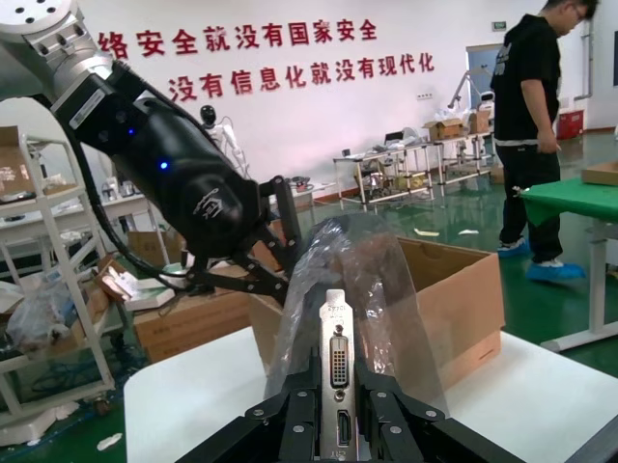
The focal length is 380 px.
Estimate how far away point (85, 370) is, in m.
2.174
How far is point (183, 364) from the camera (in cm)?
71.8
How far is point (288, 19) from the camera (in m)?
5.178
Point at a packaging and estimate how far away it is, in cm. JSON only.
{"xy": [15, 178], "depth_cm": 162.1}
